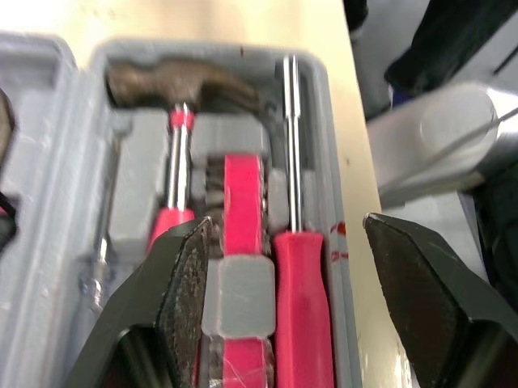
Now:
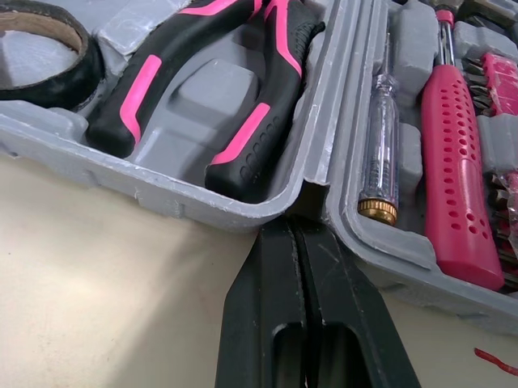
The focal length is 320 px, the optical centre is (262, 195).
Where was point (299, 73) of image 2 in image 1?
out of view
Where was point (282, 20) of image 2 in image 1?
out of view
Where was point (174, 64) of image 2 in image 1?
out of view
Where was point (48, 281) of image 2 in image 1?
out of view
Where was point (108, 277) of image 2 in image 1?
out of view
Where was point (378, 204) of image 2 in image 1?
out of view
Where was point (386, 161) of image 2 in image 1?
out of view
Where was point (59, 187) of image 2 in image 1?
out of view
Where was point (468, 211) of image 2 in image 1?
out of view
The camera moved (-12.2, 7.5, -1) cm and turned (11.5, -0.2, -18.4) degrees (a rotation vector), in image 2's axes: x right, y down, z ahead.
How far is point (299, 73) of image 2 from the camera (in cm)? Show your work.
Match in image 1: out of view, so can't triangulate
Depth ≈ 10.9 cm
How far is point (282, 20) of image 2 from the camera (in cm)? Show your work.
Match in image 1: out of view, so can't triangulate
Depth ≈ 11.6 cm
